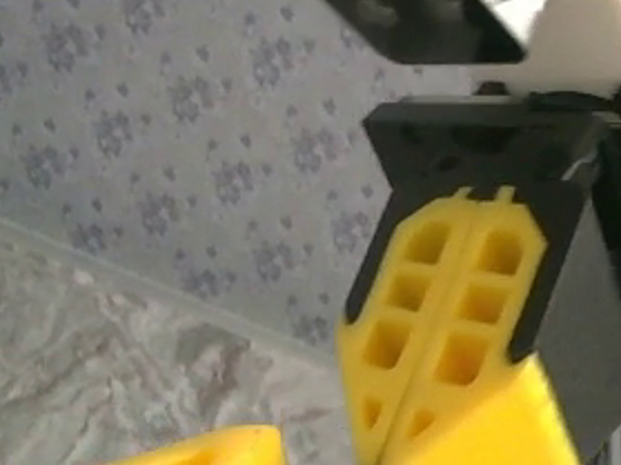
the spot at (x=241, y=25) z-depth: 73.2 cm
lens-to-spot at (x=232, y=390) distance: 76.4 cm
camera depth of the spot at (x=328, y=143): 77.1 cm
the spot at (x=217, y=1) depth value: 72.7 cm
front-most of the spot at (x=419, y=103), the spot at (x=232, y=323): the spot at (x=419, y=103)
